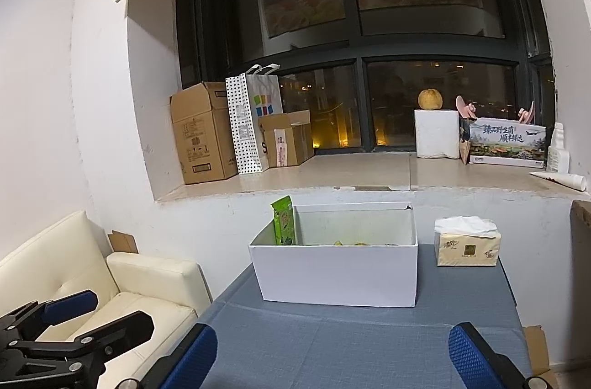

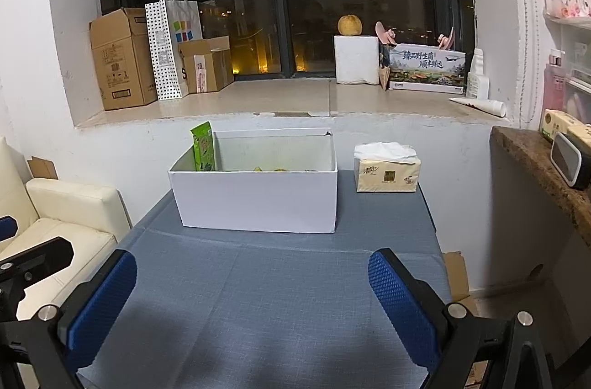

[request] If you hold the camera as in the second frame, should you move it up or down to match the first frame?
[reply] up
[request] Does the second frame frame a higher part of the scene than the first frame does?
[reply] no
